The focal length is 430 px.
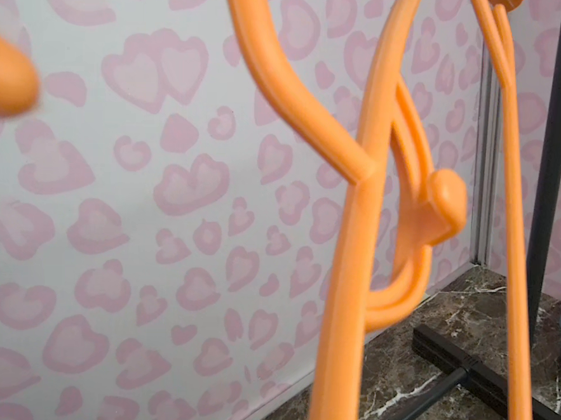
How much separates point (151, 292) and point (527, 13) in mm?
746

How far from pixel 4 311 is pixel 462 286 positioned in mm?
781

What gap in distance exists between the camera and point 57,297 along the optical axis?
0.500 metres

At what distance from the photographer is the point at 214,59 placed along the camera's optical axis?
54.1 centimetres

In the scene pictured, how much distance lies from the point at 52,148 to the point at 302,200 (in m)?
0.329

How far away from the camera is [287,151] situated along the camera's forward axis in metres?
0.623

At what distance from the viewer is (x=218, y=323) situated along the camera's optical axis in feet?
2.051

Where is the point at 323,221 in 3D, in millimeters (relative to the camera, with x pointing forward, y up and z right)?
(690, -21, 71)

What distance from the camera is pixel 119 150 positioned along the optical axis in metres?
0.505

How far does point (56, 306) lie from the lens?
0.500 metres

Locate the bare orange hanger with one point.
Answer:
[333,406]

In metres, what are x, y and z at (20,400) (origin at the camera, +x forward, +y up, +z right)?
(0.499, -0.208, -0.299)

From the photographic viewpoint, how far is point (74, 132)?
1.567 feet

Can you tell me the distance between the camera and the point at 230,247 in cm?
60.8

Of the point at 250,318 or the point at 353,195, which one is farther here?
the point at 250,318

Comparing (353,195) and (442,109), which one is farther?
(442,109)

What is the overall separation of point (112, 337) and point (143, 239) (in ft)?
0.405

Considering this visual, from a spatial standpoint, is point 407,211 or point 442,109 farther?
point 442,109
